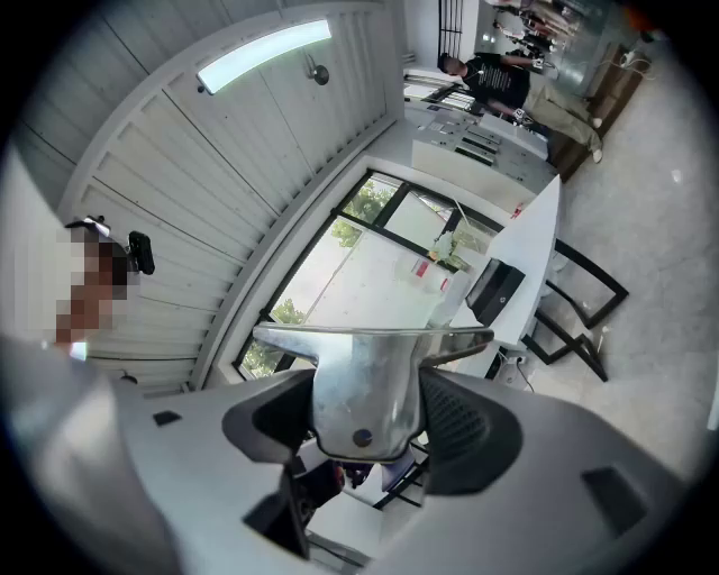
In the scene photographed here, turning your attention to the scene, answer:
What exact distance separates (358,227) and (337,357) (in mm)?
2255

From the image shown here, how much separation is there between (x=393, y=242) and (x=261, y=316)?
200.2 cm

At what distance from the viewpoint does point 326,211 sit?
2218mm

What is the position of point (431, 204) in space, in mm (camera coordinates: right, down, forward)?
(1006, -1220, 2297)

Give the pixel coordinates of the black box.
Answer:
[494,290]

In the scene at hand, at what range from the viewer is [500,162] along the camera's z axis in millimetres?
1298

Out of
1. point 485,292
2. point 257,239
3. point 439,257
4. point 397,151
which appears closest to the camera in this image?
point 485,292

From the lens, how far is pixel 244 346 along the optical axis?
205.2 centimetres

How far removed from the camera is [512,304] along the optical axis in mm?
465

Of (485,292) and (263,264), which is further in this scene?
(263,264)

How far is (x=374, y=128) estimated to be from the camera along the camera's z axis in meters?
2.202

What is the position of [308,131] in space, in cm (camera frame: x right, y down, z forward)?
(-66.8, -183.6, 154.3)

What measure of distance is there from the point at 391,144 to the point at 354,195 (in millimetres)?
1041

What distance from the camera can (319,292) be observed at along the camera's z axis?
2092 millimetres

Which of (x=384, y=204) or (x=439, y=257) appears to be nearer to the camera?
(x=439, y=257)

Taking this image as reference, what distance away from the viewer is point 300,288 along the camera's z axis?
7.042ft

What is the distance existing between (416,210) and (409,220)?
220 millimetres

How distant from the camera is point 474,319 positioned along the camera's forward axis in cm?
72.5
